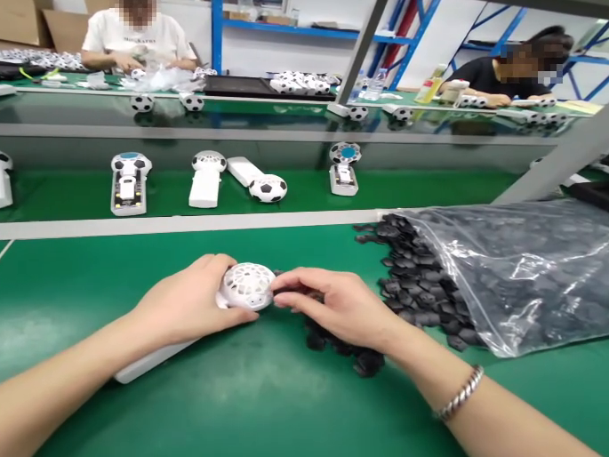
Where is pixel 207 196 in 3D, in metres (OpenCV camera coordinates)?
(-0.160, -0.069, 0.435)

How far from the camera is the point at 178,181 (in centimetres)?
53.6

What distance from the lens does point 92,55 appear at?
0.93 m

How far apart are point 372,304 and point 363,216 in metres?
0.25

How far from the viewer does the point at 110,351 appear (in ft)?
0.65

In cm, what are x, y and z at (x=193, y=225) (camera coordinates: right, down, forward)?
(-17.2, -0.6, 41.6)

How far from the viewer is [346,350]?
0.32 m

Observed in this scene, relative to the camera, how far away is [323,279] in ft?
0.87

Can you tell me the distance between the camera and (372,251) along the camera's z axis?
0.44m

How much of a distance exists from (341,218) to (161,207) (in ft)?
0.99

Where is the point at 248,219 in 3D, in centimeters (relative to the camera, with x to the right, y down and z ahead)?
(-9.2, -1.9, 44.1)

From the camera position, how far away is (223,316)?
0.848 feet

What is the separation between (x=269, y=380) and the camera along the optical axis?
0.928ft

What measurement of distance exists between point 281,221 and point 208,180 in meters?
0.16

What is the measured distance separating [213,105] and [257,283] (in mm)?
3252

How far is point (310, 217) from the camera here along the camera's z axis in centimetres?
46.5
